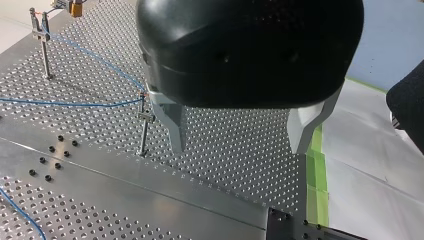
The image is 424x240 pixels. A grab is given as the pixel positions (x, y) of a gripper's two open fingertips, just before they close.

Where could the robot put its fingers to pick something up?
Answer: [[132, 125], [155, 125]]

